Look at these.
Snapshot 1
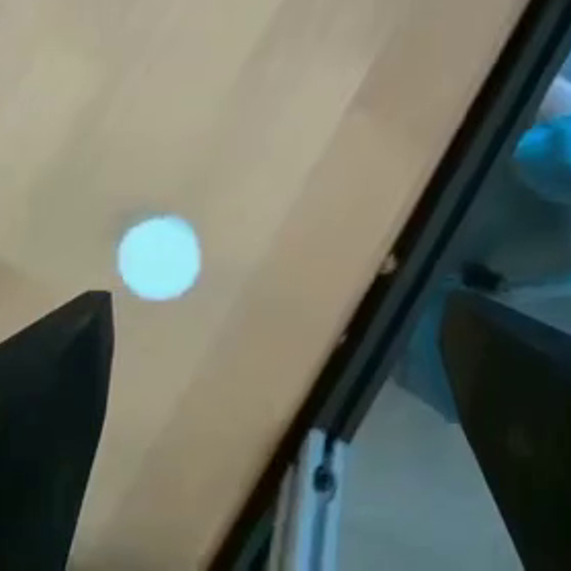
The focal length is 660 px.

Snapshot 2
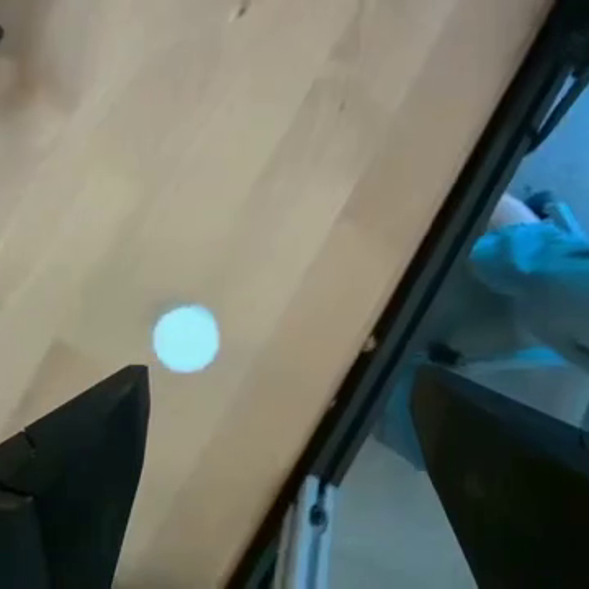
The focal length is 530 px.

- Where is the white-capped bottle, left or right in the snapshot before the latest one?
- Left.
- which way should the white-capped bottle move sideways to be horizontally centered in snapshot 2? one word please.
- Right.
